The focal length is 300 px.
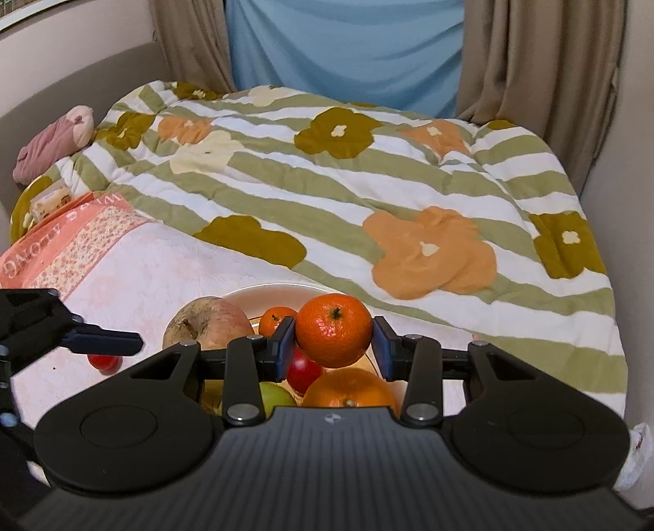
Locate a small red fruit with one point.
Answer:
(104, 361)

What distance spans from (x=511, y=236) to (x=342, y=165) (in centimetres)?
44.7

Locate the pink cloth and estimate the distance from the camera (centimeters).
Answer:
(163, 261), 32.6 centimeters

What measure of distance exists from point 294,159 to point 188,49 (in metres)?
1.132

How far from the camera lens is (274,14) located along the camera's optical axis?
1.130m

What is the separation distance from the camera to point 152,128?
3.061 feet

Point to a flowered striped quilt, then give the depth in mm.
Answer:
[367,172], 728 mm

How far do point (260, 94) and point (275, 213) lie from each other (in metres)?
0.785

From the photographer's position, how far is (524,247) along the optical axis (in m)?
0.554

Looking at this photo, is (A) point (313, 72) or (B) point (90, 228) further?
(A) point (313, 72)

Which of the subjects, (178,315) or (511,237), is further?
(511,237)

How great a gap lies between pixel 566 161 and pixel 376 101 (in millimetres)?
908

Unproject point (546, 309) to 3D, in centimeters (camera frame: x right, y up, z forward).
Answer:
(39.5, -10.3, 44.9)

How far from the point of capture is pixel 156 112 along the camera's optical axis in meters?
1.077

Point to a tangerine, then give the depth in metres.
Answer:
[333,335], 0.129 metres

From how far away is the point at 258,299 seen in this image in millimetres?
261

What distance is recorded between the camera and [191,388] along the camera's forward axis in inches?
2.69

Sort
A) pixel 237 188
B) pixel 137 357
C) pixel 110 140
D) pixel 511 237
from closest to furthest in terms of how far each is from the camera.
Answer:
pixel 137 357, pixel 511 237, pixel 237 188, pixel 110 140

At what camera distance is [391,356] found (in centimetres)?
10.4

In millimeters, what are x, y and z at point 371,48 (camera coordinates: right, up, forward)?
(181, 916, 1131)

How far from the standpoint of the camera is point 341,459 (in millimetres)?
42
